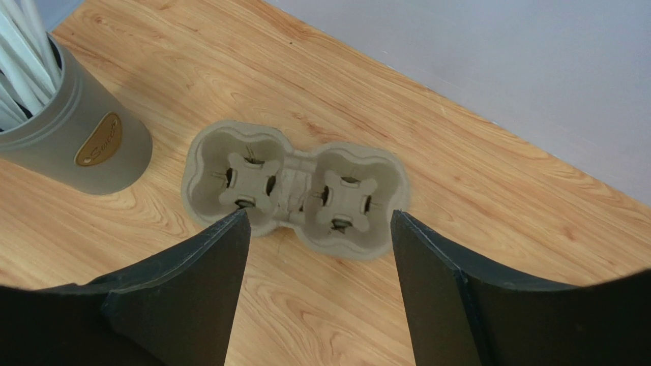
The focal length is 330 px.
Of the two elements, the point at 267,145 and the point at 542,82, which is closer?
the point at 267,145

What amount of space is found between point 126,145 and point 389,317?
334 millimetres

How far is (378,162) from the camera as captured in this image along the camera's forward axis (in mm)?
310

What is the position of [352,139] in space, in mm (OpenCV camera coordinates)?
(40, -54, 416)

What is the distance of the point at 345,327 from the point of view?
13.86 inches

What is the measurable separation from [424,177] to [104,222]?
1.243 ft

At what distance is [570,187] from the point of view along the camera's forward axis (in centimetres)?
41.5

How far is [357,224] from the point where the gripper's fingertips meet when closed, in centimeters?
18.2

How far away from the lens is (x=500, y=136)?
43.0 cm

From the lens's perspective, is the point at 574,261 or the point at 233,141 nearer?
the point at 233,141

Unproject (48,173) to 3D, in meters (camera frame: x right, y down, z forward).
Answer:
(-0.249, -0.008, 0.297)

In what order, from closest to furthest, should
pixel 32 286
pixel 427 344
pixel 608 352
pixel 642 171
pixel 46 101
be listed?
pixel 608 352 < pixel 427 344 < pixel 46 101 < pixel 32 286 < pixel 642 171

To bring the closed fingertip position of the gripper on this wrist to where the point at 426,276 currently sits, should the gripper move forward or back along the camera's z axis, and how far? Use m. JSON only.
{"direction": "back", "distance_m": 0.049}

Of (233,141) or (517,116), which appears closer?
(233,141)

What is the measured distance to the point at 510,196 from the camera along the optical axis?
407 mm

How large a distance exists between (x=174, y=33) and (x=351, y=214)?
0.349 meters

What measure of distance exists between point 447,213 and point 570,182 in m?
0.174

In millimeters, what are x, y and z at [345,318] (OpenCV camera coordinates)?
(26, 149, 354)

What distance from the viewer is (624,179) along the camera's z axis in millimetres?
397

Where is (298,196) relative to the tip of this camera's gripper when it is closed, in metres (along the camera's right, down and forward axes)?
(-0.021, -0.003, 0.164)

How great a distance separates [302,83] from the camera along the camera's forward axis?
434 millimetres

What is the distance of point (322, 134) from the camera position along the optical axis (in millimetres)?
415

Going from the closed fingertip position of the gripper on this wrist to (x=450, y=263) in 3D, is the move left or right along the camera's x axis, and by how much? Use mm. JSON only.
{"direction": "right", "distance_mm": 35}

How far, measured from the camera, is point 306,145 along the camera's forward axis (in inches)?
16.12

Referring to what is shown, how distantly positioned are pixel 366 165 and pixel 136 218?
26.6cm

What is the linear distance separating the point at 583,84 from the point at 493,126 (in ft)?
0.384

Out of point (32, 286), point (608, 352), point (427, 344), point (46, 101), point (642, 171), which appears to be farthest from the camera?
point (642, 171)
